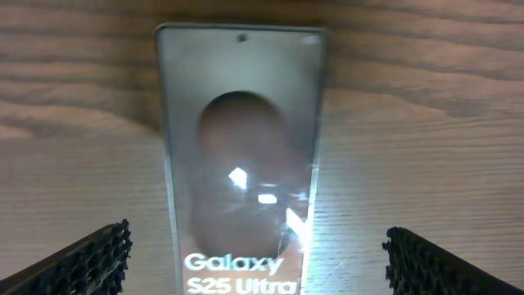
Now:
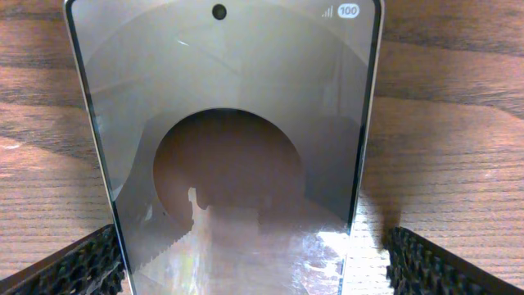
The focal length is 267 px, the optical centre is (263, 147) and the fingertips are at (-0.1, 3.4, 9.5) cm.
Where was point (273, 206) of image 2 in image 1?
[268, 150]
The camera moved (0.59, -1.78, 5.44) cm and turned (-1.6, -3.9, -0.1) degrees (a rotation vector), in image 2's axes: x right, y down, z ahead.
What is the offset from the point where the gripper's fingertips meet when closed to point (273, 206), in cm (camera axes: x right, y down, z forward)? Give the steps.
In image 1: (268, 150)
Lens distortion: small
Without the rotation = (268, 150) rotated by (1.6, 3.9, 0.1) degrees = (286, 143)
Shift in y = 143 - 206 = -63 px
Pixels from centre = 143 - 147 = -4 px
Depth = (focal length × move down - pixels from centre × move ahead) / shift = (267 × (-1.78) - (-4) × 5.44) / (-63) = (-475.26 - (-21.76)) / (-63) = -453.5 / (-63) = 7.2 cm
Right of the camera = (x - centre x) × depth / focal length = (273 - 263) × 7.2 / 267 = 0.3 cm
Down from the camera = (y - centre y) × depth / focal length = (206 - 147) × 7.2 / 267 = 1.6 cm
Offset = (right, down, depth) - fingertips = (0.3, 1.6, 7.2) - (-0.1, 3.4, 9.5) = (0.4, -1.8, -2.3) cm
Between the fingers? no
